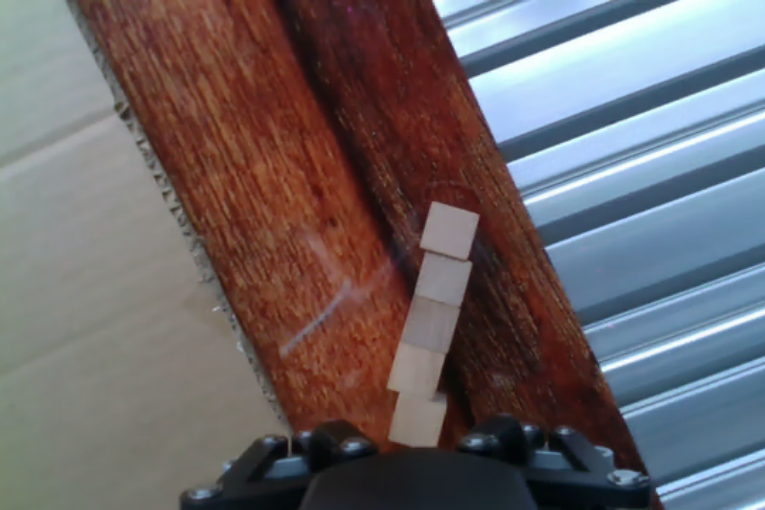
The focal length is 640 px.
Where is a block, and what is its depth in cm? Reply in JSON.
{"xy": [449, 227], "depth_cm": 25.5}
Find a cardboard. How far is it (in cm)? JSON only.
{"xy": [119, 404], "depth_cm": 27.1}
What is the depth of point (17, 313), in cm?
27.0
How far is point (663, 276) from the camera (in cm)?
27.6
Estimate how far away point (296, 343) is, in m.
0.277
